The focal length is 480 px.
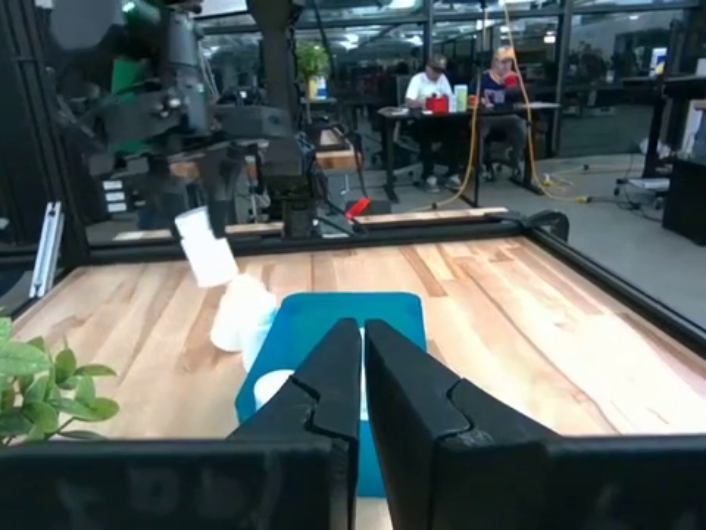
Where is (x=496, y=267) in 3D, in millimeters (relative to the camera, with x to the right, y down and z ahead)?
(200, 3, 680)

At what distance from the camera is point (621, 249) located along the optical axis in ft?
10.345

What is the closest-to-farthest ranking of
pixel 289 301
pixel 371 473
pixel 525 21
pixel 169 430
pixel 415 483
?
pixel 415 483 → pixel 371 473 → pixel 169 430 → pixel 289 301 → pixel 525 21

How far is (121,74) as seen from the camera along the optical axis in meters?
0.384

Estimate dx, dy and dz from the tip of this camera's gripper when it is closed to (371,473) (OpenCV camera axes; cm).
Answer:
(0.8, 11.7, 20.1)

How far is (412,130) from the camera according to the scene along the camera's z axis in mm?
4164

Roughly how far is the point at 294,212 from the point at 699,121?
3.854 meters

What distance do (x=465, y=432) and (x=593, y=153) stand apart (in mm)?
5523

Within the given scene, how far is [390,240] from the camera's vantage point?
0.784 m

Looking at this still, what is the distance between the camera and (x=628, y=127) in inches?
187.97

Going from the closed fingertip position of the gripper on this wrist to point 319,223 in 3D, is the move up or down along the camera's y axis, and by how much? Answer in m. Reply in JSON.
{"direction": "up", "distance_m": 0.088}

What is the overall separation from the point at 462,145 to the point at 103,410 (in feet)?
13.844

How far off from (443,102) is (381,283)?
3.550 m

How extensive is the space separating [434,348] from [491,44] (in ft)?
15.026

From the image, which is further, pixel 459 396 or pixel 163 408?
pixel 163 408

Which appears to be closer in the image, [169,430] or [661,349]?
[169,430]

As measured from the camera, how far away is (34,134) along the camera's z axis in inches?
26.04

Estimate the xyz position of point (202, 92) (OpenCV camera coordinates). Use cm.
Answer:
(-13.6, -15.6, 42.1)

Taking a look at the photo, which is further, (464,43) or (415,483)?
(464,43)

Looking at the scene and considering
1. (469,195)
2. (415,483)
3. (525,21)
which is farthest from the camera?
(525,21)

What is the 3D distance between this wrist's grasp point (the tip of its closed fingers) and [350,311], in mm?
345

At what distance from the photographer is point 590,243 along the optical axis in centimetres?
325.6

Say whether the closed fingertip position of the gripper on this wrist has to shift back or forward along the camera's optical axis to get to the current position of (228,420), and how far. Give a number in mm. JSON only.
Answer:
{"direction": "forward", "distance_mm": 279}

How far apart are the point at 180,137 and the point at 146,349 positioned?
227 mm

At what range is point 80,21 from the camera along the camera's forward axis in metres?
0.350

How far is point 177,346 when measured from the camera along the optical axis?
50.0 cm

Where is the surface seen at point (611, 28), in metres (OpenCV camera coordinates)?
(2.333, -2.139, 4.401)
